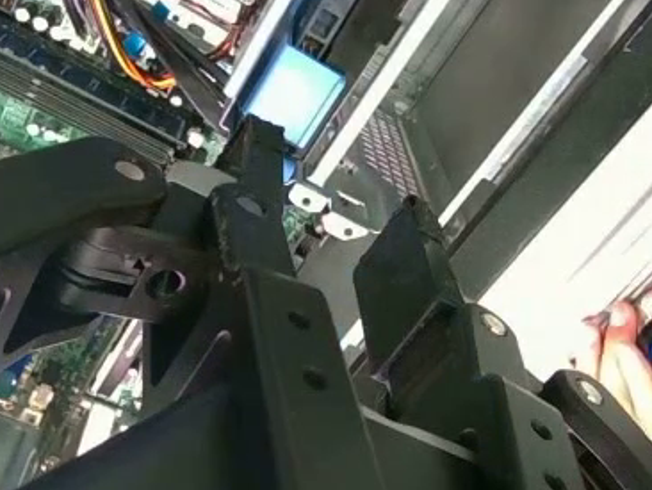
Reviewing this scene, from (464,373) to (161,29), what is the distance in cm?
22.8

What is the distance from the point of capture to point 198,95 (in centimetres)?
29.1

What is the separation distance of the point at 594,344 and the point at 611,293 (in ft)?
0.117

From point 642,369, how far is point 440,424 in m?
0.382

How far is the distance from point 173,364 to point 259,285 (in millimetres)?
24

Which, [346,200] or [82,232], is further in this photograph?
[346,200]

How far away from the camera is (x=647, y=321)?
0.454 metres

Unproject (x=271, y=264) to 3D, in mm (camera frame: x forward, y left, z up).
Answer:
(107, 8, -3)

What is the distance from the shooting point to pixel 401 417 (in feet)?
0.400

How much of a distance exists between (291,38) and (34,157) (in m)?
0.130

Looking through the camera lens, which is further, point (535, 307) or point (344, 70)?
point (535, 307)

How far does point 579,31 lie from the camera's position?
0.788ft

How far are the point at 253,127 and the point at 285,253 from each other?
50 millimetres

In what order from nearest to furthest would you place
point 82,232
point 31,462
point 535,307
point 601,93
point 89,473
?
point 89,473, point 82,232, point 601,93, point 31,462, point 535,307

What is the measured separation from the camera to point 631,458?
0.362 feet

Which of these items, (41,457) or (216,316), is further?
(41,457)

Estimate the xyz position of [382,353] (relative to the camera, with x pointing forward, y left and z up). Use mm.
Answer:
(137, -11, -21)

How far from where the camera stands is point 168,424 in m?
0.077

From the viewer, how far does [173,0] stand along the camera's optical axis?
292 millimetres

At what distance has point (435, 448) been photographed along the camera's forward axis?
0.093 m

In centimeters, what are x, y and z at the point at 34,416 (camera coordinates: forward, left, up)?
(43.1, 18.2, -10.7)

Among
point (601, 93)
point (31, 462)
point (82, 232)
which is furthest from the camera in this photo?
point (31, 462)

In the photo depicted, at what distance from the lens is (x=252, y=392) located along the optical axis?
3.17 inches
